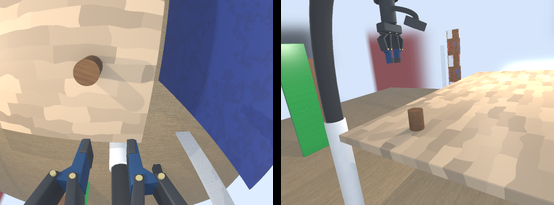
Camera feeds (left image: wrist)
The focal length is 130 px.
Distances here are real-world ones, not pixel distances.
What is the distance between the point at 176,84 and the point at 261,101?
0.651 metres

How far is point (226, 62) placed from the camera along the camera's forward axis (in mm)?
464

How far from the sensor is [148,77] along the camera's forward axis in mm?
349

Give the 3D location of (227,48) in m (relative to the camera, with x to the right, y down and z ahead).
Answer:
(0.391, -0.225, 0.447)

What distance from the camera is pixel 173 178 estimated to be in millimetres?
2210

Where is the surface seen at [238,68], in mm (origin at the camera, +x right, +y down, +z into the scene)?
(394, -128, 401)

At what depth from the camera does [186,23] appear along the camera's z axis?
75.1 cm

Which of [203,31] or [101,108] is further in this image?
[203,31]

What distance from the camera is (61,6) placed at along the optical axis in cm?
22.9

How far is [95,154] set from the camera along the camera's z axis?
1.626 meters

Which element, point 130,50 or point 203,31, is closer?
point 130,50

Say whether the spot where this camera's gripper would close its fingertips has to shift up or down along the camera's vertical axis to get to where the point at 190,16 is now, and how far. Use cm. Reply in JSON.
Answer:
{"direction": "up", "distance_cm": 58.6}

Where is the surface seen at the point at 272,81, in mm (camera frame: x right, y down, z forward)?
(420, -64, 256)

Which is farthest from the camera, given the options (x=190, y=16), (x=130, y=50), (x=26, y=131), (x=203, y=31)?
(x=190, y=16)

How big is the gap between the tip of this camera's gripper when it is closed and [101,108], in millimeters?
264

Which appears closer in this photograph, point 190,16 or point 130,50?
point 130,50

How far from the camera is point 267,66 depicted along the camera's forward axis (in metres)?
0.268

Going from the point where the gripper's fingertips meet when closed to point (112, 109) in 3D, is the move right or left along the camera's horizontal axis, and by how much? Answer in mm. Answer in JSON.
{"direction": "left", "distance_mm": 44}

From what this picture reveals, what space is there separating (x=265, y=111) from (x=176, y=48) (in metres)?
0.774

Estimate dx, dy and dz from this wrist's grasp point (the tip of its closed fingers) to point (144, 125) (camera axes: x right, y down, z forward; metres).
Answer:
(0.051, 0.031, 0.302)

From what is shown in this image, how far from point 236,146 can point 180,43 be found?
75.1 centimetres

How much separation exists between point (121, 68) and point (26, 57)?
0.899 feet

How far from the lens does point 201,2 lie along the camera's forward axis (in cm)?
55.2

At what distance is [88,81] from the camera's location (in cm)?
25.6

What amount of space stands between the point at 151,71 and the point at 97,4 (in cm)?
22.0

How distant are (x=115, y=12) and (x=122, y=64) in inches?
5.21

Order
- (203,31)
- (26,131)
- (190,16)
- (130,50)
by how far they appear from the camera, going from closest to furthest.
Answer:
(130,50) → (26,131) → (203,31) → (190,16)
